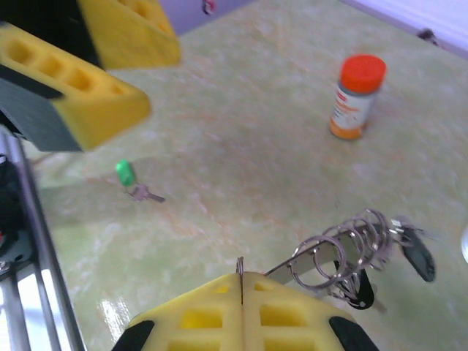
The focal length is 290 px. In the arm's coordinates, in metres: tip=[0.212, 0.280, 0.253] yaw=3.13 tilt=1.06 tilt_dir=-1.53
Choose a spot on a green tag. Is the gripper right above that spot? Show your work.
Green tag: pixel (124, 168)
Going straight down, the gripper lands at: (265, 348)
Gap right in the image ≈ -0.193 m
Gap up in the image ≈ 0.236 m
Image right, in the arm's axes = (cos(yaw), sin(yaw)) = (cos(3.13), sin(3.13)) = (-1.000, 0.012)
Image up, in the arm's axes = (-sin(yaw), cos(yaw)) = (-0.012, -1.000)
Move = gap right · image right + gap up · image up = -0.193 · (-1.000, 0.012) + 0.236 · (-0.012, -1.000) = (0.190, -0.238) m
New position = tip + move = (0.212, 0.280) + (0.190, -0.238) = (0.402, 0.042) m
Distance to move = √(0.190² + (-0.238)²) = 0.305 m
Lined up (within 0.02 m)? 0.305 ≥ 0.02, so no
